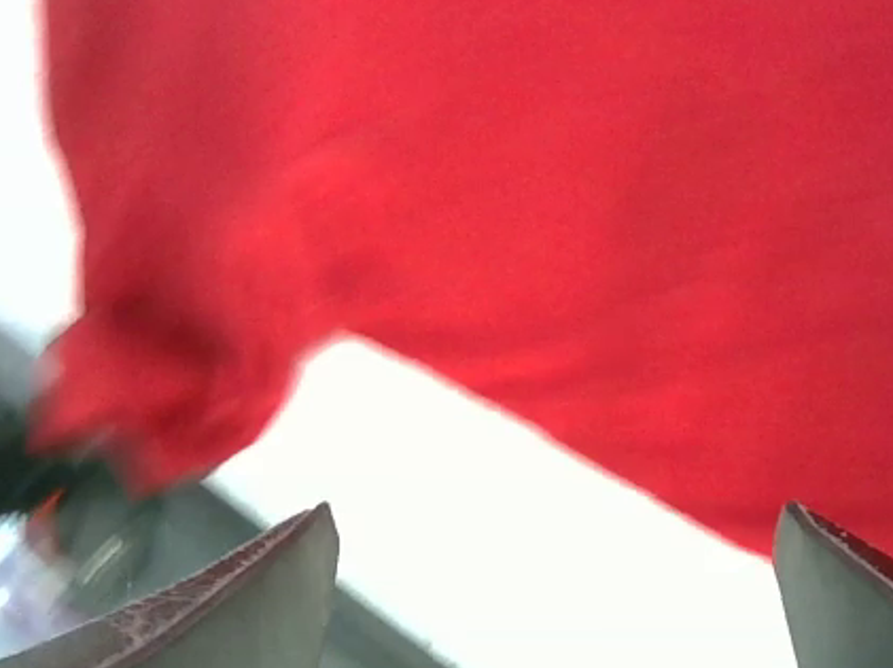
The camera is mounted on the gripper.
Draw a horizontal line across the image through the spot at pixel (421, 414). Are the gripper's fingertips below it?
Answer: Yep.
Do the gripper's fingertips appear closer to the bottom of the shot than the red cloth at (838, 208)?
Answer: Yep.
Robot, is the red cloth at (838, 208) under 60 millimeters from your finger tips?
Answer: Nope.
